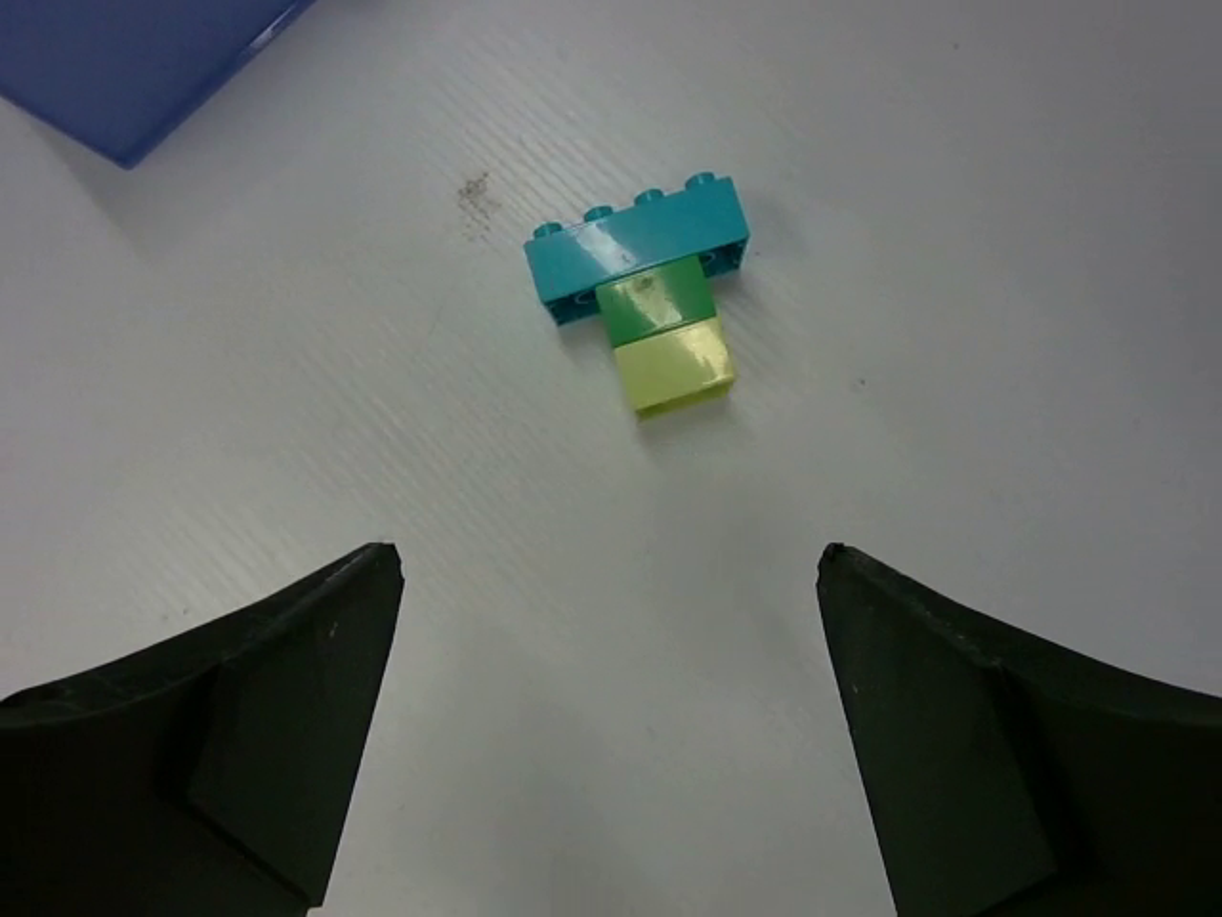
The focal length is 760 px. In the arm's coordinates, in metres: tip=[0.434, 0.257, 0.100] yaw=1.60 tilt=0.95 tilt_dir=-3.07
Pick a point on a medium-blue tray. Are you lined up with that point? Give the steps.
Medium-blue tray: pixel (134, 58)
Spot straight below the gripper: (626, 546)
Offset right in the picture ≈ -0.153 m
Offset up in the picture ≈ 0.154 m
Picture right, in the arm's axes = (cos(yaw), sin(yaw)) = (cos(1.60), sin(1.60)) = (-0.029, 1.000)
Picture up, in the arm's axes = (-sin(yaw), cos(yaw)) = (-1.000, -0.029)
Move = offset right * picture right + offset up * picture up = -0.153 * (-0.029, 1.000) + 0.154 * (-1.000, -0.029) = (-0.150, -0.157) m
New position = tip + move = (0.434, 0.257) + (-0.150, -0.157) = (0.284, 0.100) m
Length of the move = sqrt((-0.150)^2 + (-0.157)^2) = 0.217 m
Lined up (within 0.02 m)? 0.217 >= 0.02, so no
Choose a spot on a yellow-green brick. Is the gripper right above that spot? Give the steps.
Yellow-green brick: pixel (674, 369)
Spot straight below the gripper: (626, 546)
Offset right in the picture ≈ 0.015 m
Offset up in the picture ≈ 0.050 m
Picture right, in the arm's axes = (cos(yaw), sin(yaw)) = (cos(1.60), sin(1.60)) = (-0.029, 1.000)
Picture up, in the arm's axes = (-sin(yaw), cos(yaw)) = (-1.000, -0.029)
Move = offset right * picture right + offset up * picture up = 0.015 * (-0.029, 1.000) + 0.050 * (-1.000, -0.029) = (-0.050, 0.014) m
New position = tip + move = (0.434, 0.257) + (-0.050, 0.014) = (0.384, 0.271) m
Length of the move = sqrt((-0.050)^2 + 0.014^2) = 0.052 m
Lined up (within 0.02 m)? 0.052 >= 0.02, so no
